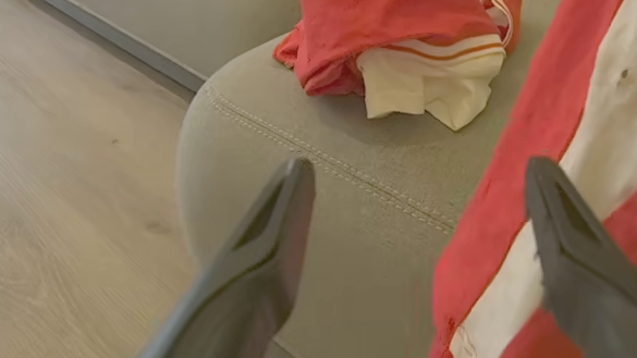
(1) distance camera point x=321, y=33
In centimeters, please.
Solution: About 38.1 cm from the camera.
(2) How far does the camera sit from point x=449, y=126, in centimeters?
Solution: The camera is 40.6 cm from point x=449, y=126.
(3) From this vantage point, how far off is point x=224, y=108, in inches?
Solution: 19.8 in from the camera.
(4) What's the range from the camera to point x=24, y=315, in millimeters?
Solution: About 761 mm.
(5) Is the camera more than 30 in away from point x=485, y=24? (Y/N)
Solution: N
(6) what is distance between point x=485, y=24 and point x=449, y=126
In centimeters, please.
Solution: Close to 8.7 cm.
